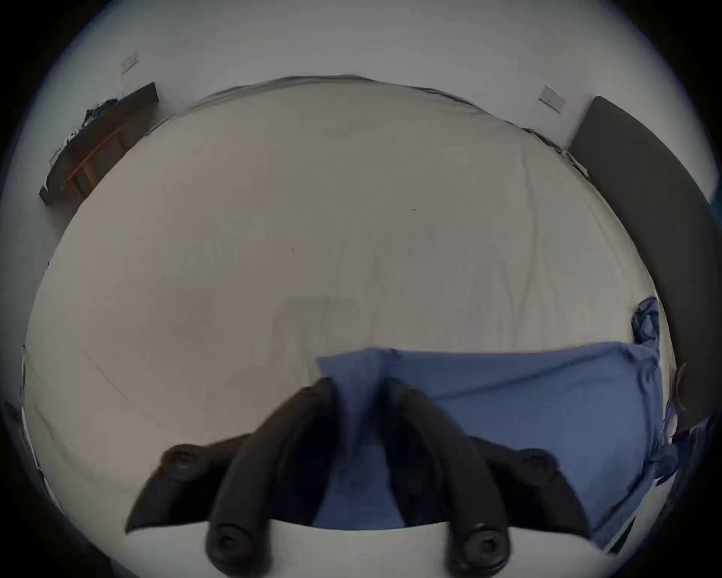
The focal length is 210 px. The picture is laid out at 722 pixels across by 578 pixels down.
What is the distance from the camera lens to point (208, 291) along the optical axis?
0.121 meters

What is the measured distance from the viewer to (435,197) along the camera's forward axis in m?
0.190

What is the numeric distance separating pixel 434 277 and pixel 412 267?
0.017 meters

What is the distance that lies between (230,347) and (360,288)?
0.087m

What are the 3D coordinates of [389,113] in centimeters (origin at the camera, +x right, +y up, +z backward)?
(5.7, 36.1, -33.7)

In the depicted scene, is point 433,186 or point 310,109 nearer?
point 433,186

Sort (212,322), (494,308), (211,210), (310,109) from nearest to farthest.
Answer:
(212,322)
(494,308)
(211,210)
(310,109)

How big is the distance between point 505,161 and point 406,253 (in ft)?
1.139

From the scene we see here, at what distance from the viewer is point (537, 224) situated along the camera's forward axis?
0.659ft

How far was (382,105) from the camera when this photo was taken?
373mm

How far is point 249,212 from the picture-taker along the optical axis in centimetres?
15.9

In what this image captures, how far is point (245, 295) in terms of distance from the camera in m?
0.123

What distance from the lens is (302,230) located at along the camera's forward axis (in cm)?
15.3

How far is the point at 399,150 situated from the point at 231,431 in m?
0.322

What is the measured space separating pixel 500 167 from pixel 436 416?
0.380 m

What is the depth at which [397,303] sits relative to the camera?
0.130 m

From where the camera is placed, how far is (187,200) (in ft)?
0.546

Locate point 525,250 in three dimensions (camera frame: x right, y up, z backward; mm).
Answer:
(164, 39, -171)

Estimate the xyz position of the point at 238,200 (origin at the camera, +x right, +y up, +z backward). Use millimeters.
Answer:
(-115, 84, -167)

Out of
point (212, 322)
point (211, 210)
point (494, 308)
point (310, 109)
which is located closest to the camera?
point (212, 322)

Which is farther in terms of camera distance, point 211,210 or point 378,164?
point 378,164

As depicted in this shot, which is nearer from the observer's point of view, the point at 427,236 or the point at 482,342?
the point at 482,342

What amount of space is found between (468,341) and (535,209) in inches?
9.84
